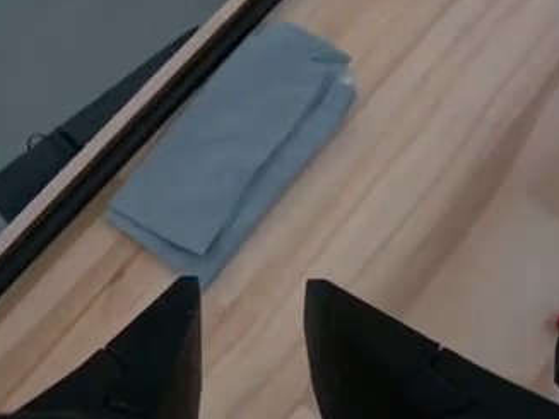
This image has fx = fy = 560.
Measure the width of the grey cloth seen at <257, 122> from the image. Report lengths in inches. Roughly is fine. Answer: About 5 in across.
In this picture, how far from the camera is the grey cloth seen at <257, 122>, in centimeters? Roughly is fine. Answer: The camera is 51 cm from the grey cloth seen at <257, 122>.
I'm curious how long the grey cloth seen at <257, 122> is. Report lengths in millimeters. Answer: I'd say 252 mm.
